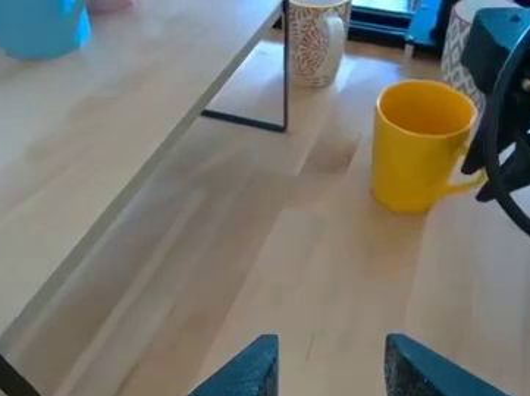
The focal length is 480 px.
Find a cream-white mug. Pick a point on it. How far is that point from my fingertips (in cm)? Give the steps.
Where the fingertips would meet: pixel (330, 352), depth: about 11.0 cm
Cream-white mug: pixel (309, 27), depth: about 54.7 cm
Ahead = object depth - fingertip depth = 54.7 - 11.0 = 43.7 cm
Right of the fingertips: about 1.7 cm
Down from the fingertips: about -29.9 cm
Straight-line distance = sqrt(ahead^2 + right^2 + down^2) = sqrt(43.7^2 + 1.7^2 + (-29.9)^2) = 53.0 cm
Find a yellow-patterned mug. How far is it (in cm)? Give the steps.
Position in the image: (426, 112)
Edges: (428, 81), (428, 207)
Size in the image = 207 - 81 = 126 px
Actual size: about 12.3 cm
Depth = focal length * actual size / size in the image = 480 * 12.3 / 126 = 46.9 cm
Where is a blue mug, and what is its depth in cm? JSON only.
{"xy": [38, 28], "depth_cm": 35.6}
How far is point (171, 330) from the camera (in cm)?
39.0
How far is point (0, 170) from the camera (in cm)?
28.9
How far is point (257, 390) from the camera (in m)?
0.08
